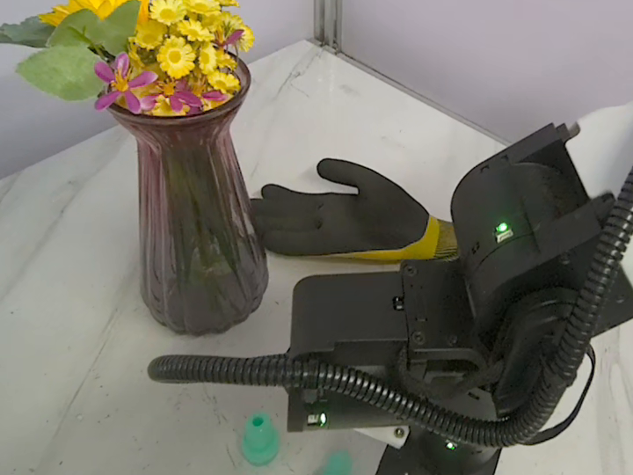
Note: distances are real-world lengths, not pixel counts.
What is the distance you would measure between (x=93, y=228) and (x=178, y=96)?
27.9 cm

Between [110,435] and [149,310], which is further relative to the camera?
[149,310]

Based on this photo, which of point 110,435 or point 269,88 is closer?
point 110,435

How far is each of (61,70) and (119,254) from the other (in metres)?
0.237

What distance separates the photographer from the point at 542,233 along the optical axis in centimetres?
22.0

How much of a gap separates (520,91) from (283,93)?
322mm

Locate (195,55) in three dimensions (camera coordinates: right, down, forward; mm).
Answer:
(-74, -112, 414)

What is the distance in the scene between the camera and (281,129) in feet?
2.521

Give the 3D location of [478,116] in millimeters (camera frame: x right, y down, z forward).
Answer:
(241, -170, 852)

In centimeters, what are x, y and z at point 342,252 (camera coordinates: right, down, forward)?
(2.9, 1.2, 60.2)

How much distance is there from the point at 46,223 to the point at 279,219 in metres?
0.217

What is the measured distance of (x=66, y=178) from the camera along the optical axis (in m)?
0.702

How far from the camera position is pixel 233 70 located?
0.453 meters

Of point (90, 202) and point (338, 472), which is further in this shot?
point (90, 202)

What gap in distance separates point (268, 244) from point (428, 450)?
0.312 metres

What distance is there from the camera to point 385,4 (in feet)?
2.877

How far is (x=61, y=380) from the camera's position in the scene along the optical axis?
53.8cm

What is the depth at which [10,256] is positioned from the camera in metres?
0.628

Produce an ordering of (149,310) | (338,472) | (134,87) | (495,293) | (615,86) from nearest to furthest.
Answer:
(495,293) → (134,87) → (338,472) → (149,310) → (615,86)

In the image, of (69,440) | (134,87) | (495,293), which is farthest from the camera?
(69,440)

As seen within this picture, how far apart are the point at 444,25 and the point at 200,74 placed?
500 mm

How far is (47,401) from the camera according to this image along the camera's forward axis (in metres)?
0.526

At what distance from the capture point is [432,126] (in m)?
0.781
